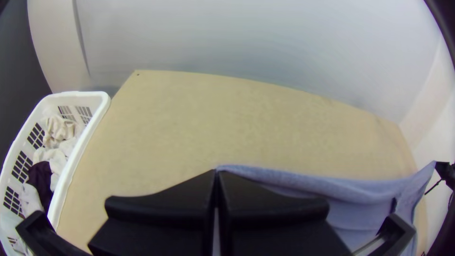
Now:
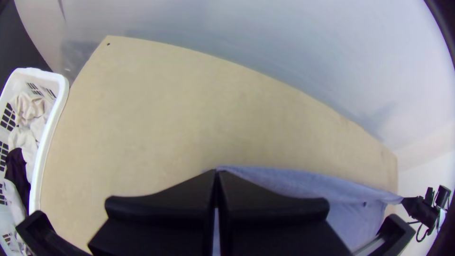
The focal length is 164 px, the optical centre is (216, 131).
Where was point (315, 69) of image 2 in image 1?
[291, 73]
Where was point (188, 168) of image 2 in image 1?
[209, 132]
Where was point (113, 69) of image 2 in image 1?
[145, 87]
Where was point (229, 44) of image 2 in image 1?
[223, 72]
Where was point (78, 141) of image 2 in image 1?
[122, 126]
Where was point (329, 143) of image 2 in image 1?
[316, 114]
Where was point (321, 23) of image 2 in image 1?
[280, 36]
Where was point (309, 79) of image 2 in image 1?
[290, 83]
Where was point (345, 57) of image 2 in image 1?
[308, 54]
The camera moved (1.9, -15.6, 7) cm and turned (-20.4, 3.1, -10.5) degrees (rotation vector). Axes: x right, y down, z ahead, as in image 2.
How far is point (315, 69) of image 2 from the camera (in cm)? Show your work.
In image 1: (291, 73)
Lens distortion: too large to triangulate
Depth by eye ≈ 36.8 cm
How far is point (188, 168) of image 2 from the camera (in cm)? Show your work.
In image 1: (209, 132)
Lens distortion: small
Without the rotation = (209, 132) rotated by (20.4, -3.1, 10.5) degrees = (205, 69)
Parallax in y = 69 - 168 = -99 px
Pixels from centre = 69 - 131 = -62 px
Depth = (focal length * move down - pixels from centre * move ahead) / parallax = (164 * (-15.6) - (-62) * 7) / (-99) = (-2558.4 - (-434)) / (-99) = -2124.4 / (-99) = 21.5 cm
